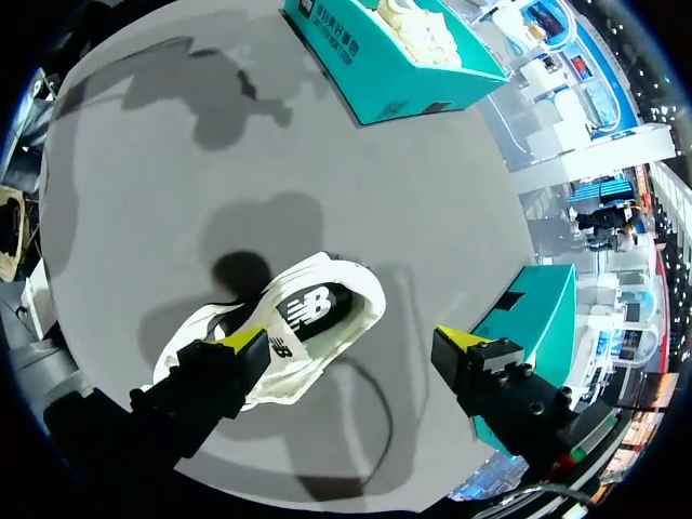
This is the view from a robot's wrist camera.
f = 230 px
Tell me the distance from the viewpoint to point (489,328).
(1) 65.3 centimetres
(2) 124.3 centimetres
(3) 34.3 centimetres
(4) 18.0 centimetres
(3) 34.3 centimetres
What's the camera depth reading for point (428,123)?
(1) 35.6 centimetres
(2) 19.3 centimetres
(1) 35.6 centimetres
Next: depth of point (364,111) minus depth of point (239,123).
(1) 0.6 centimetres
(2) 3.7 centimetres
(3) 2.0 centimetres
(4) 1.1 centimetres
(2) 3.7 centimetres
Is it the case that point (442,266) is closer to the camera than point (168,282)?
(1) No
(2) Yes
(1) No
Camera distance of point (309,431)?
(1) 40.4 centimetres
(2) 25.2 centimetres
(2) 25.2 centimetres
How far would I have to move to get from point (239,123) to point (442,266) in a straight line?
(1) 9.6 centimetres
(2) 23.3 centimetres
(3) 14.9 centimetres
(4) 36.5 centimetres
(4) 36.5 centimetres
